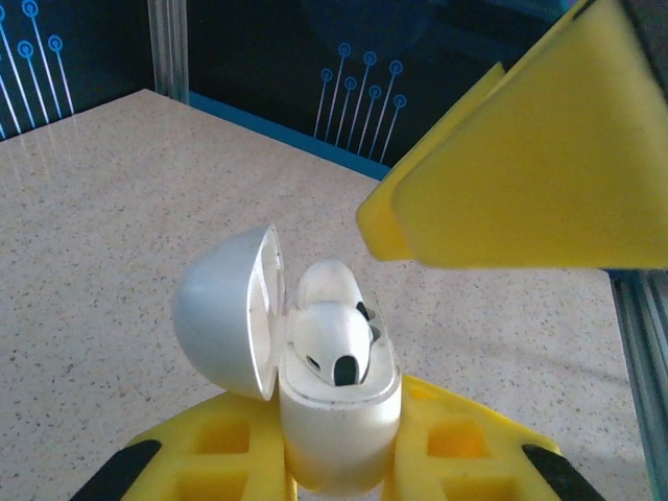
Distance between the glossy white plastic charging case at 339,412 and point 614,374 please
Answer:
42.5 cm.
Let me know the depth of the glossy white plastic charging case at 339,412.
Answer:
5.8 cm.
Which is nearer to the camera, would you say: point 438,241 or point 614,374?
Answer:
Point 438,241.
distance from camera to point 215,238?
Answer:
40.9 cm.
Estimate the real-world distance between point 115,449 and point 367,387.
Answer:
25.9 cm.
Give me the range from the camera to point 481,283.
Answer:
43.9 cm.
